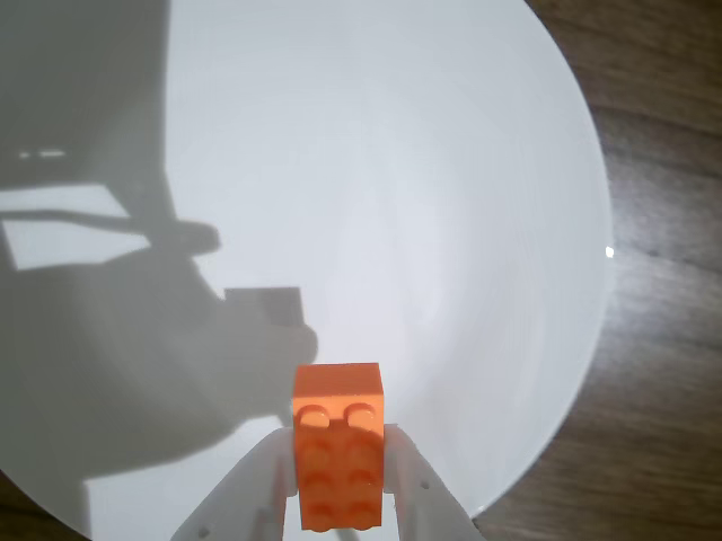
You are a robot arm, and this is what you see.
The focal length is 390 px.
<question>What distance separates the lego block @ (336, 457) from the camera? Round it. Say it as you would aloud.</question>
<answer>Eight centimetres</answer>
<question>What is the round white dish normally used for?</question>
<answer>Serving or holding food.</answer>
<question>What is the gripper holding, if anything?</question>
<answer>It is holding an orange toy building block.</answer>
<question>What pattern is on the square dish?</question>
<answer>The dish is round and plain.</answer>
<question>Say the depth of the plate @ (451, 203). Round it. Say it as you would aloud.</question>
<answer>Eleven centimetres</answer>
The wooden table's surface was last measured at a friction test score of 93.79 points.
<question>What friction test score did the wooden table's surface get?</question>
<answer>The wooden table's surface scored 93.79 points.</answer>
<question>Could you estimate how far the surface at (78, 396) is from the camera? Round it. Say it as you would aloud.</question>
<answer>Eleven centimetres</answer>
